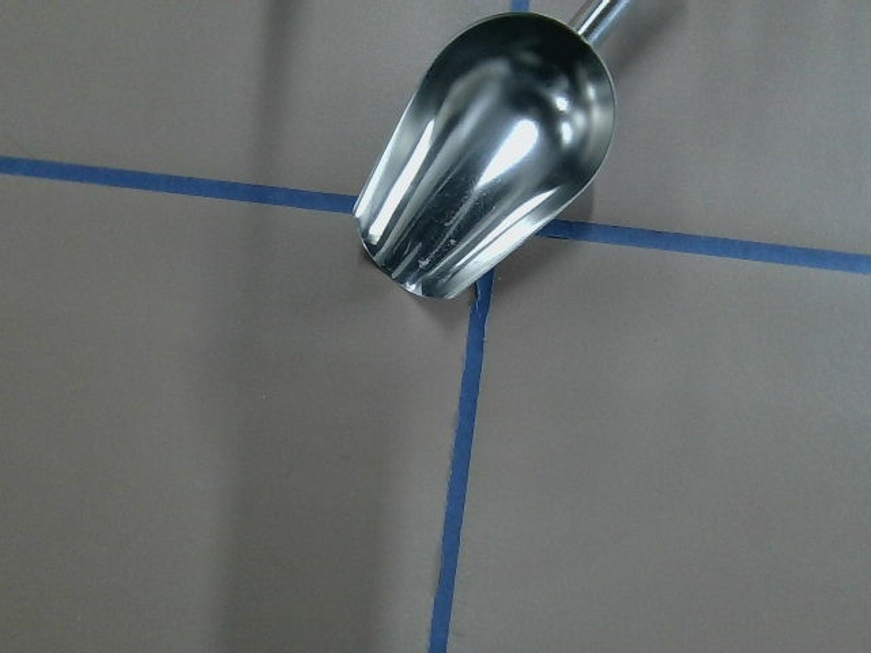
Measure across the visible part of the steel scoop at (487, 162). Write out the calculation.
Actual span ≈ 14.9 cm
Opposite edges: (413, 291), (567, 26)
Span in pixels = sqrt((567 - 413)^2 + (291 - 26)^2) = 306 px
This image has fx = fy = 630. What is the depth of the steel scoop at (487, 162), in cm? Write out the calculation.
Depth = focal length * actual span / span in pixels = 630 * 14.9 / 306 = 30.7 cm
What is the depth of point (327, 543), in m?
0.34
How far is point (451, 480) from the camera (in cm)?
34.2
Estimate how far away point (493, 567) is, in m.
0.34
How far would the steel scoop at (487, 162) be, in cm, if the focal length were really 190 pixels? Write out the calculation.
Depth = focal length * actual span / span in pixels = 190 * 14.9 / 306 = 9.3 cm
